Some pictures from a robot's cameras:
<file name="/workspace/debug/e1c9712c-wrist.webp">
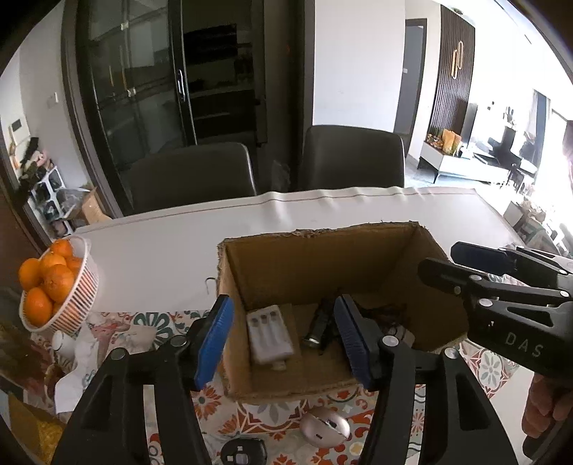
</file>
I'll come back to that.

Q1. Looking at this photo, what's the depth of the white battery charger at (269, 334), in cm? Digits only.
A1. 27.4

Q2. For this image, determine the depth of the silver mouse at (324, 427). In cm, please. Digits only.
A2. 17.9

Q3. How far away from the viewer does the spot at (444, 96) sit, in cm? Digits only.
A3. 163.0

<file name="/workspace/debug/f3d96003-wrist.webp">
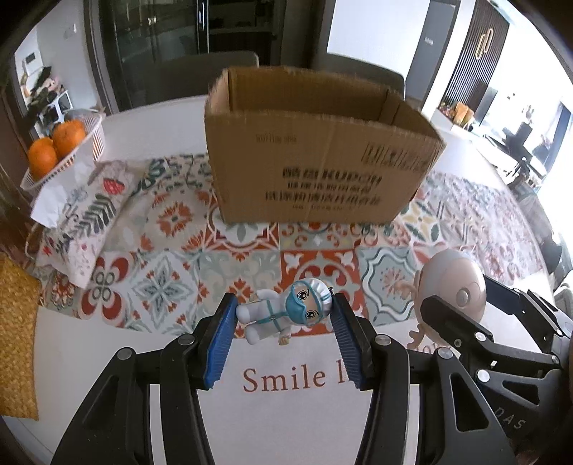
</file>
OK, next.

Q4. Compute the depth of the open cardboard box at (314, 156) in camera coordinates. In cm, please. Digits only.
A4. 18.5

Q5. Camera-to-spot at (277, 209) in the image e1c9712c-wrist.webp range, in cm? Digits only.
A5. 49.3

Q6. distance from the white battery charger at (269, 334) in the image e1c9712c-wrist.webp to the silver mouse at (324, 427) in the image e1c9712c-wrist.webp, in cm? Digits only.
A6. 14.4

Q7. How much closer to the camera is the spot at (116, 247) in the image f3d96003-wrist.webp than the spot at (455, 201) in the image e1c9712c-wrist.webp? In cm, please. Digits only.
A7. 30.9

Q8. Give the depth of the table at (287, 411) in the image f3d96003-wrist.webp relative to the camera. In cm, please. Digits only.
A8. 16.9

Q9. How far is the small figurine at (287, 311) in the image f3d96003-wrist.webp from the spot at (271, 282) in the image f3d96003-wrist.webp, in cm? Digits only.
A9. 13.4

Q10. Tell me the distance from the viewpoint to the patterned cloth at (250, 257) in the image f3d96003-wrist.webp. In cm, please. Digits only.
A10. 25.1

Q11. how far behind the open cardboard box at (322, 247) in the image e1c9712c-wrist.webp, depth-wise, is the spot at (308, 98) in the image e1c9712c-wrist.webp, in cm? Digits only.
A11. 82.5

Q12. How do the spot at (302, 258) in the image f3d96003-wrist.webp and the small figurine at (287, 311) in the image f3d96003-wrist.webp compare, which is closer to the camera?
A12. small figurine at (287, 311) in the image f3d96003-wrist.webp

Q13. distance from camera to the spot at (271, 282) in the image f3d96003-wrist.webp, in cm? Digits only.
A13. 23.7

